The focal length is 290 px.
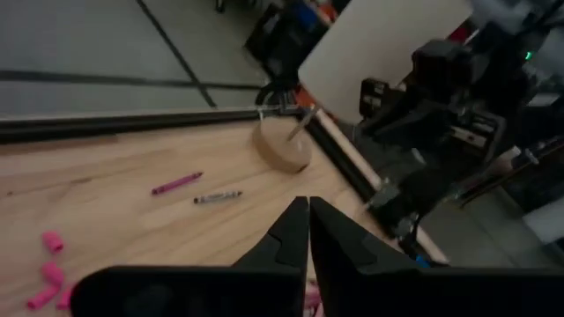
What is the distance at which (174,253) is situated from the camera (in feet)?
1.169

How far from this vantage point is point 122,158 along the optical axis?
39.7 cm

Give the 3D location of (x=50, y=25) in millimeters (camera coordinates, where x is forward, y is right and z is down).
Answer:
(1631, -1345, -780)

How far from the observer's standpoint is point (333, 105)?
500 millimetres

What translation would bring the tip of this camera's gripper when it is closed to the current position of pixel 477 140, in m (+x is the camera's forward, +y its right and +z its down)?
(0.189, 0.194, -0.041)

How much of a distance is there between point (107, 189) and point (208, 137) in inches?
8.27

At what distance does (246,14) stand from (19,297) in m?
4.161

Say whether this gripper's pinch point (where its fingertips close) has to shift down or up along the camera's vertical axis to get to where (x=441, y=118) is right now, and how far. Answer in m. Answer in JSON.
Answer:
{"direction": "up", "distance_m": 0.066}

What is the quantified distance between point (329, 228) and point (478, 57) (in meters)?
0.360

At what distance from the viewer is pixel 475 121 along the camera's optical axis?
0.296m

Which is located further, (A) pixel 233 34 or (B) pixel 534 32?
(A) pixel 233 34

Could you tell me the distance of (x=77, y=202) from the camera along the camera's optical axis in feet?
1.064

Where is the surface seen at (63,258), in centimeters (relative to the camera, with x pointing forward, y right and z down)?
(28.3, -22.2, 9.8)

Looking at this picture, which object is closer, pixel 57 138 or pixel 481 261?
pixel 57 138

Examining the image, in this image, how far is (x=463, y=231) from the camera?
3.496 m

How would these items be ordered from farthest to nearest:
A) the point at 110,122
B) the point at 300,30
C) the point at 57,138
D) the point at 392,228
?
the point at 300,30
the point at 392,228
the point at 110,122
the point at 57,138

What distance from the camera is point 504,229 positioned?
15.015 ft

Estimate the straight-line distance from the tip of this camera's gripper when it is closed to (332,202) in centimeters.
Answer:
55.7

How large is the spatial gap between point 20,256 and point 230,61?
268.2 cm

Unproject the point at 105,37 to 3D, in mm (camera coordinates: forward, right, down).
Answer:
(1851, -1169, -811)

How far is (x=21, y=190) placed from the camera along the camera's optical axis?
29.8 centimetres

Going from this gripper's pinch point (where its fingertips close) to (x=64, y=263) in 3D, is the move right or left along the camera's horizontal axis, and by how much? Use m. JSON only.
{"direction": "left", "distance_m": 0.228}

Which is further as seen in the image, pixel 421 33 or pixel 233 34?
pixel 233 34

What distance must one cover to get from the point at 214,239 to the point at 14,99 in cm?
142.2

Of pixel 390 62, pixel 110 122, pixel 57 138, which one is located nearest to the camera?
pixel 57 138

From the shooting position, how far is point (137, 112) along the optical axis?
0.442 metres

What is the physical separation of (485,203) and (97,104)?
5.708 metres
